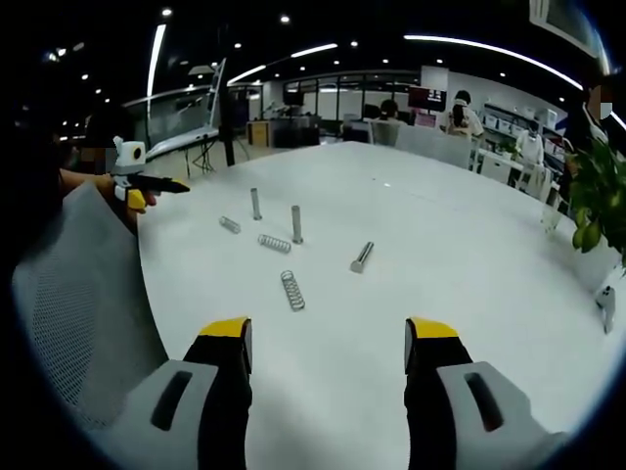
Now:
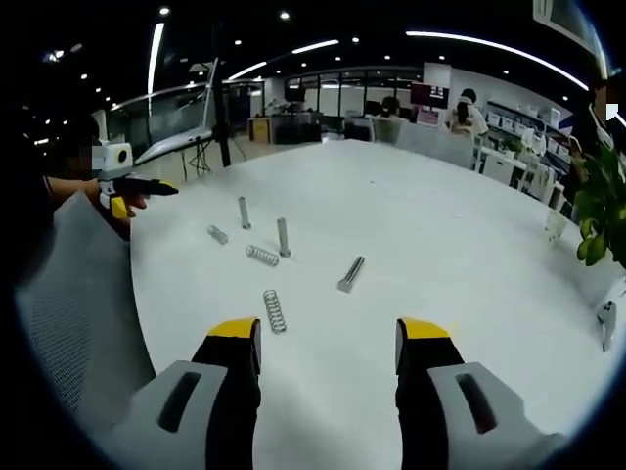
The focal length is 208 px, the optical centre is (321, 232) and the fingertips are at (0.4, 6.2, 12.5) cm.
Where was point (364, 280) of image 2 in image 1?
[374, 262]
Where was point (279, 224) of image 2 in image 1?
[293, 212]
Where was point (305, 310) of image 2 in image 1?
[321, 290]
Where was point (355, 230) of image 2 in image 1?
[362, 220]
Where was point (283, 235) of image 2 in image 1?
[296, 223]
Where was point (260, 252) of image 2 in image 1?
[272, 240]
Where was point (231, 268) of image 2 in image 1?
[243, 257]
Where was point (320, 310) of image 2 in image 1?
[335, 289]
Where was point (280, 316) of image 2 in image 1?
[298, 295]
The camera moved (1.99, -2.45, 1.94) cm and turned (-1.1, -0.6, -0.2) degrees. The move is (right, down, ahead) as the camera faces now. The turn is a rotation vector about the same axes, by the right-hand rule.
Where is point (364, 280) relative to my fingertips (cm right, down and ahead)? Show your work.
Same point in image 1: (374, 262)
Lens distortion: small
Corrected for the turn = (374, 262) rotated by (1.1, 0.6, 0.2) degrees = (376, 258)
Shift in y = 258 - 280 = -22 px
Pixels from centre = 258 - 232 = 26 px
Depth = (focal length * move down - pixels from centre * move ahead) / shift = (208 * (-2.45) - 26 * 1.94) / (-22) = (-509.6 - 50.44) / (-22) = -560.04 / (-22) = 25.5 cm
Right of the camera ~ 5.4 cm
Down from the camera ~ 6.1 cm
From the fingertips = (right, down, depth) - fingertips = (5.4, 6.1, 25.5) - (0.4, 6.2, 12.5) = (5.0, -0.1, 13.0) cm
Between the fingers? no
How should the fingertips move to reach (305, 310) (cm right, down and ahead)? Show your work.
Same point in image 1: (321, 290)
Lens distortion: too large to triangulate
Depth ~ 22.0 cm
Right of the camera ~ -1.7 cm
Down from the camera ~ 8.7 cm
From the fingertips = (right, down, depth) - fingertips = (-1.7, 8.7, 22.0) - (0.4, 6.2, 12.5) = (-2.1, 2.5, 9.5) cm
Between the fingers? no
